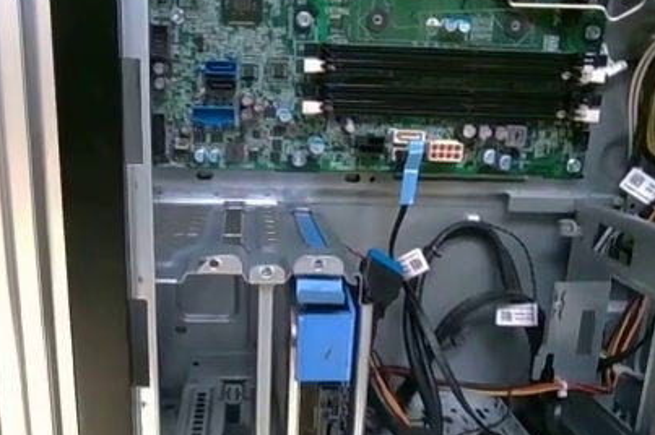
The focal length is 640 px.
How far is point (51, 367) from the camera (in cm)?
39.8
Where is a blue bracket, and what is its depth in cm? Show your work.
Pixel: (325, 317)
Opposite edges: (298, 330), (355, 330)
Size in the image = 355 - 298 = 57 px
True size ≈ 2.1 cm
Distance from the camera = focal length × true size / size in the image = 640 × 2.1 / 57 = 23.6 cm
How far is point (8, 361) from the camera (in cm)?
39.4
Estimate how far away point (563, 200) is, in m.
0.375
